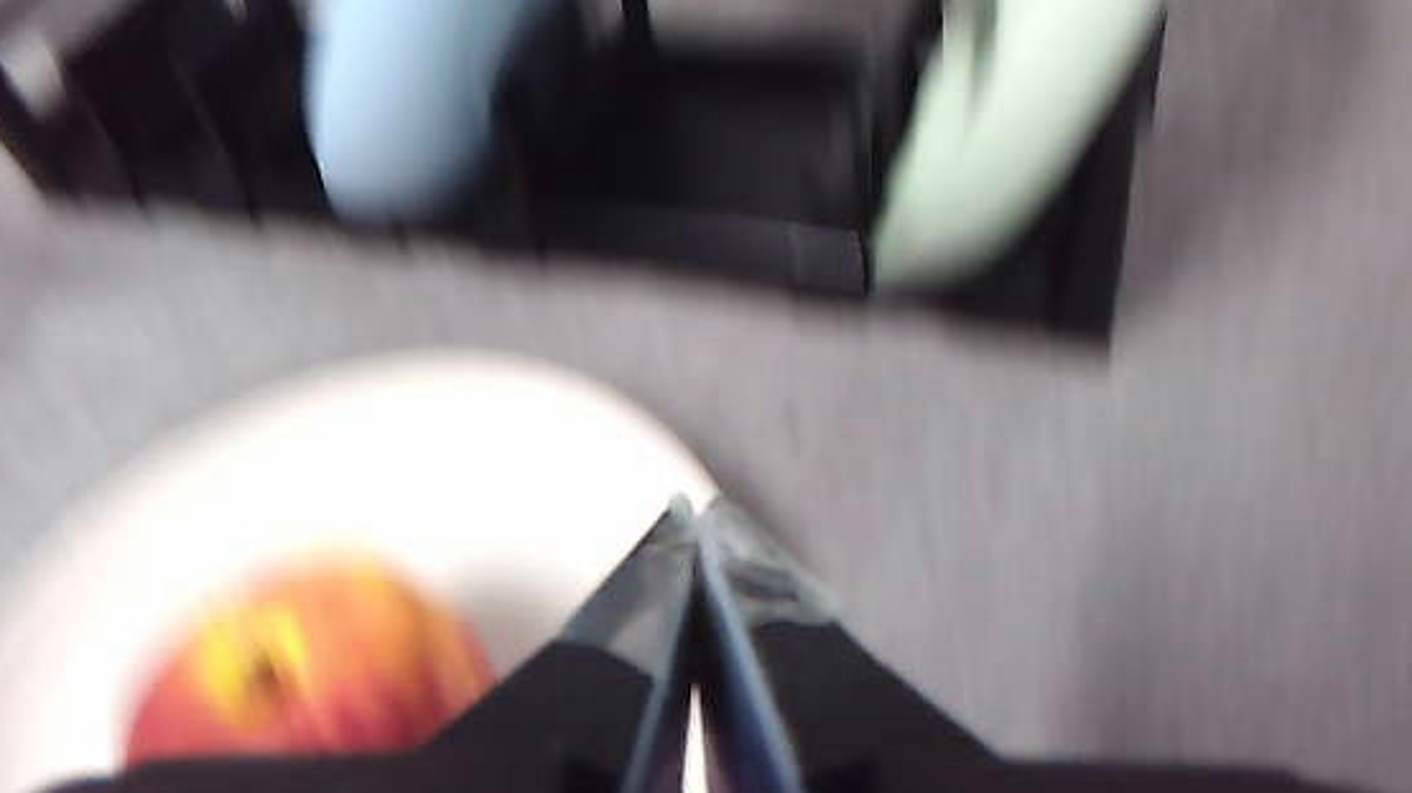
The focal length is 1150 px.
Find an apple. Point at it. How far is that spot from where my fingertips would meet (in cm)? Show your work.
Where the fingertips would meet: at (697, 535), depth ≈ 13.4 cm
Apple: at (335, 659), depth ≈ 22.4 cm
Forward = object depth - fingertip depth = 22.4 - 13.4 = 9.0 cm
Right of the fingertips ≈ -7.0 cm
Down from the fingertips ≈ 4.1 cm
Total distance = sqrt(forward^2 + right^2 + down^2) = sqrt(9.0^2 + (-7.0)^2 + 4.1^2) = 12.1 cm
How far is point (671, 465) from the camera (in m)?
0.293
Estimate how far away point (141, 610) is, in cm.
30.7
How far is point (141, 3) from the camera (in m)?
0.426
